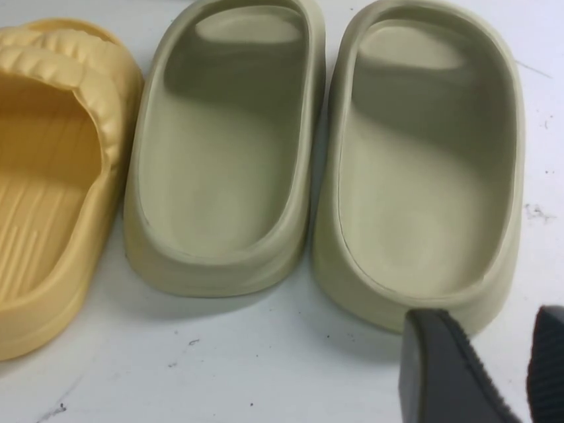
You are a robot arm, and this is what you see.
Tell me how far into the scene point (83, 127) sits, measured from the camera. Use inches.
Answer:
12.7 inches
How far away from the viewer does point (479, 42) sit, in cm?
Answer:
31.4 centimeters
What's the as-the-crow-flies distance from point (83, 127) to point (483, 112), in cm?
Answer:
21.2 centimeters
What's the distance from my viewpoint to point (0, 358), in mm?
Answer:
241 millimeters
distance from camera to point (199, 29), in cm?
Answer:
34.3 centimeters
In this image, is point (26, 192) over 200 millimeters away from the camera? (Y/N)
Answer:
Y
